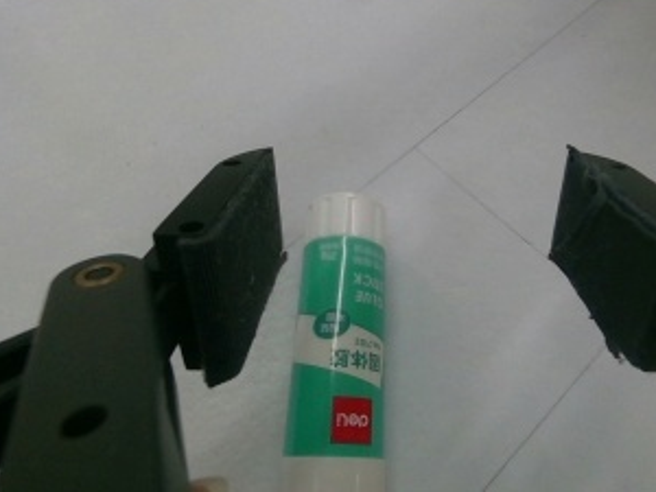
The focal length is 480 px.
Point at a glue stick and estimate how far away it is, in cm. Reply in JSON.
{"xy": [333, 442], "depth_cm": 10.9}
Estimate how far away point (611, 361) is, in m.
0.141
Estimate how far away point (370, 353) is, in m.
0.122
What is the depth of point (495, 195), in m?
0.167
